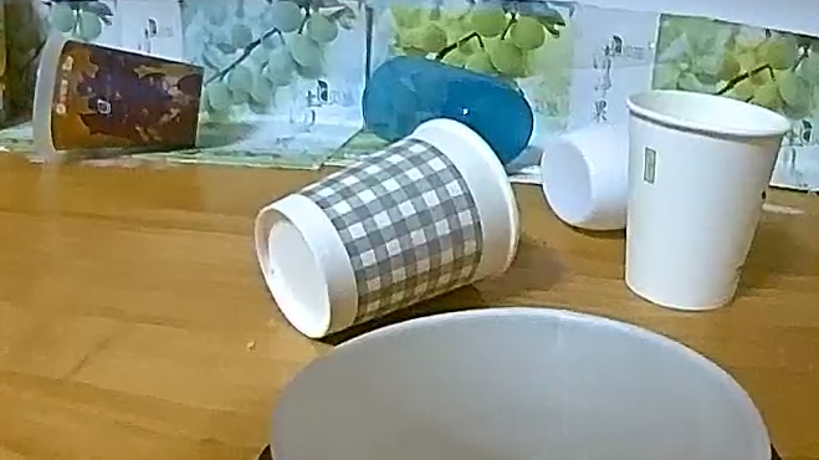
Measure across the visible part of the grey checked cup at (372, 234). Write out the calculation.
True size ≈ 10.4 cm
Edge pixels: (264, 279), (509, 179)
Size in the image = √((509 − 264)² + (279 − 179)²) = 265 px
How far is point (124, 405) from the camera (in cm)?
23.2
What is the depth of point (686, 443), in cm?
11.6
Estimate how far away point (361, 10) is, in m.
0.534
